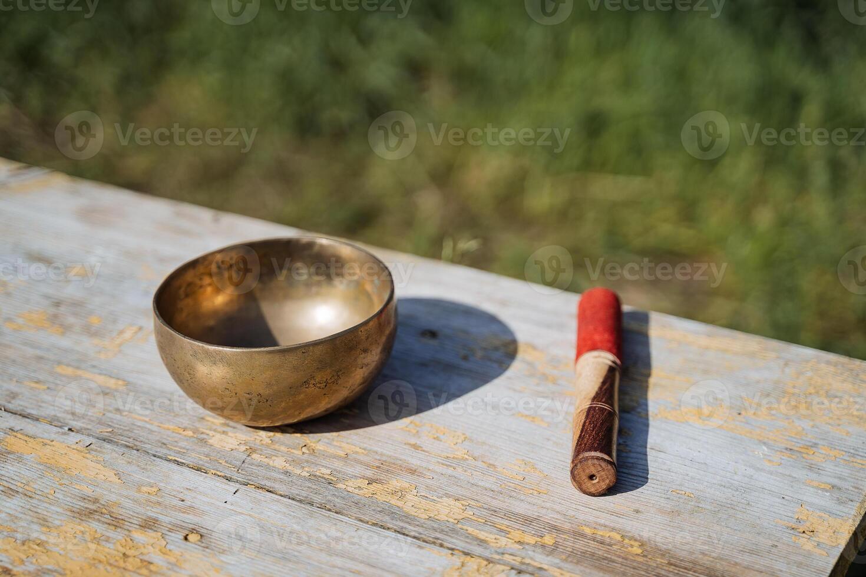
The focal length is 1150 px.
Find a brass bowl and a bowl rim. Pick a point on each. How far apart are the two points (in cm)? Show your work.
Brass bowl: pixel (276, 327), depth ≈ 71.0 cm
Bowl rim: pixel (277, 347), depth ≈ 57.0 cm
Offset in the image plane ≈ 2.0 cm
Depth offset = 71.0 - 57.0 = 14.0 cm
Total distance = sqrt(offset in the image plane^2 + depth offset^2) = sqrt(2.0^2 + 14.0^2) = 14.1 cm
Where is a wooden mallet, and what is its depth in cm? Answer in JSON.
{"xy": [596, 392], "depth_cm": 62.3}
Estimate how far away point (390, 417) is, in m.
0.640
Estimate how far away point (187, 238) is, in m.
0.829
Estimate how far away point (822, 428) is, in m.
0.641
